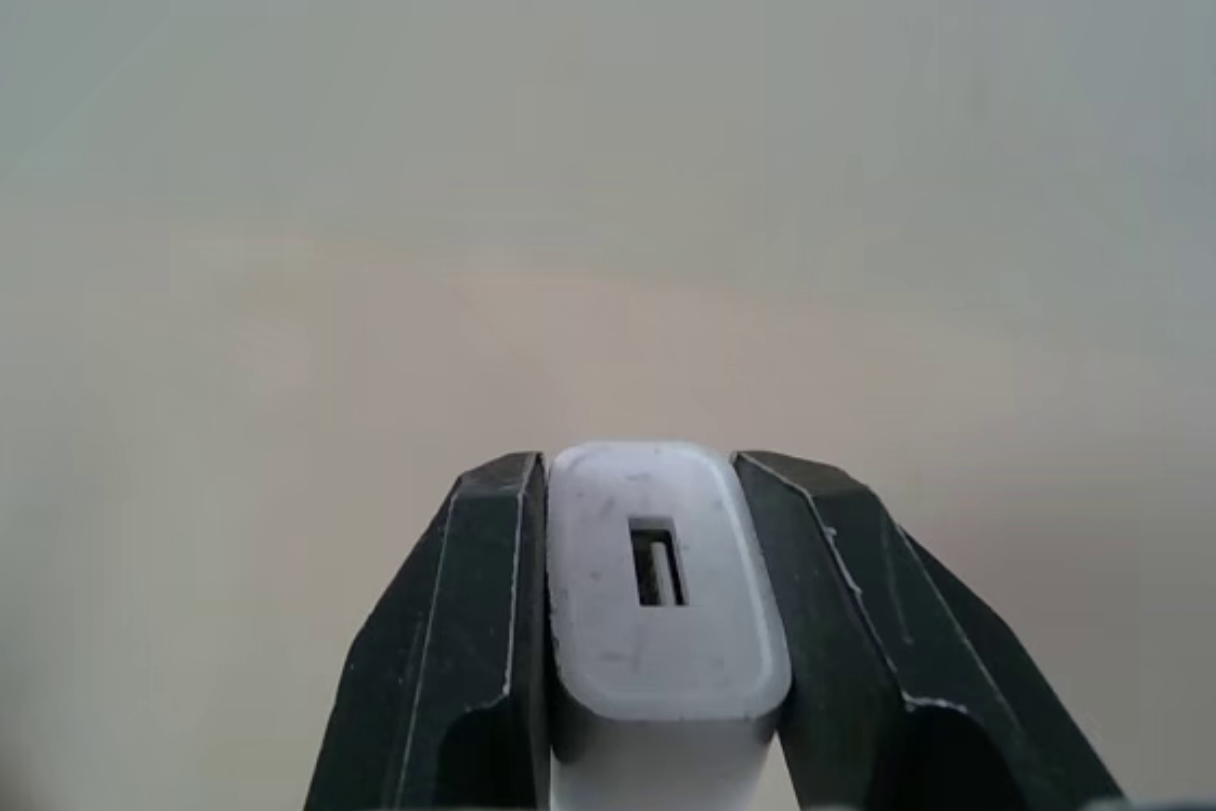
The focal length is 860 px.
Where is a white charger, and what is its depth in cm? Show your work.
Location: (668, 647)
Endpoints: (558, 667), (788, 661)
Apparent size = √((788 − 558)² + (667 − 661)²) = 230 px
True size ≈ 2.0 cm
Distance from the camera = focal length × true size / apparent size = 860 × 2.0 / 230 = 7.5 cm
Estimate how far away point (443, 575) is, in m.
0.069
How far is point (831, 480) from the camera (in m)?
0.082
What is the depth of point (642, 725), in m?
0.071
